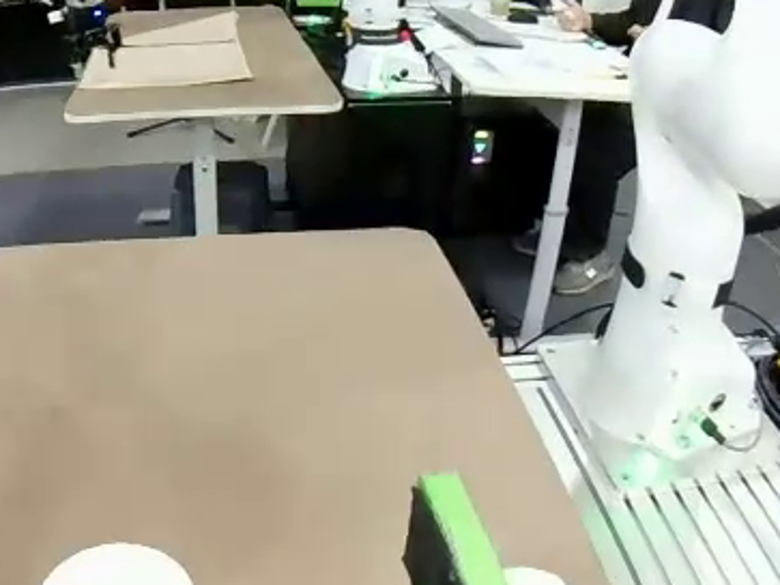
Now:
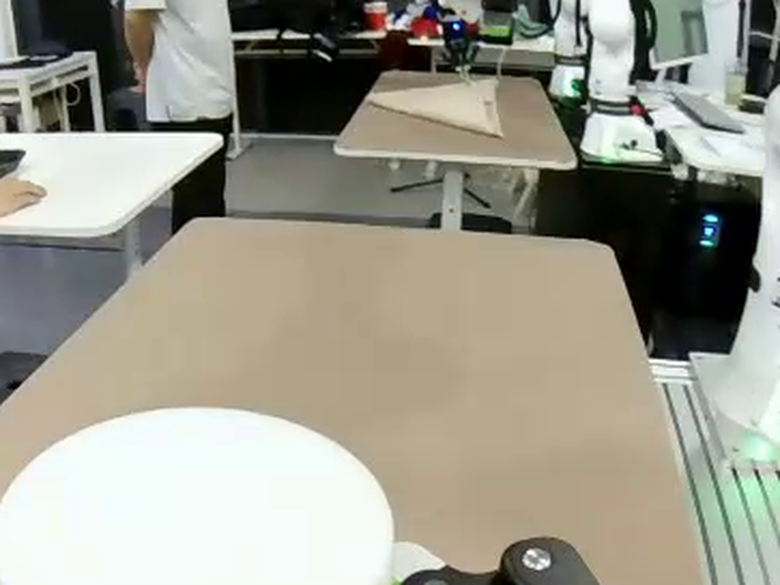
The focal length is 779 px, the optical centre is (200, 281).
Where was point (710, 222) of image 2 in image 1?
[481, 138]
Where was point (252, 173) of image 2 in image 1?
out of view
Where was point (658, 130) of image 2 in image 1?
[428, 54]
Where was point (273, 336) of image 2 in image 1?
[18, 458]
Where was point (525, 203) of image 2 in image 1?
[272, 133]
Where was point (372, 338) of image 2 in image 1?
[155, 441]
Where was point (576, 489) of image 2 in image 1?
out of view
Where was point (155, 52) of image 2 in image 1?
out of view
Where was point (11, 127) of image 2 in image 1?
out of view
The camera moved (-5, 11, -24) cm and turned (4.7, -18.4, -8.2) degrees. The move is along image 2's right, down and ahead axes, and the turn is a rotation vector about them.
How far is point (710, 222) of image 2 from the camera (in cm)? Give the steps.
Match in image 1: (481, 138)
Lens distortion: too large to triangulate
Estimated depth ≈ 234.9 cm
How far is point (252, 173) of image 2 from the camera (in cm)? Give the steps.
Match in image 1: out of view, so can't triangulate
Estimated depth ≈ 437.7 cm
